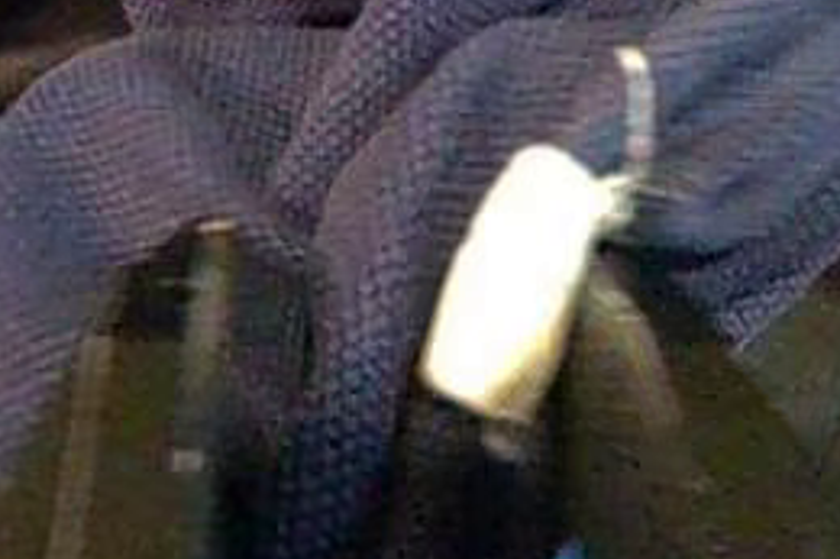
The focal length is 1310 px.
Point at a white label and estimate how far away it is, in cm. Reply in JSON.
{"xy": [512, 279], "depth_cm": 8.7}
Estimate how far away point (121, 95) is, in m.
0.12
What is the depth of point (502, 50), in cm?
9.7
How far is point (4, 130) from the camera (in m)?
0.12
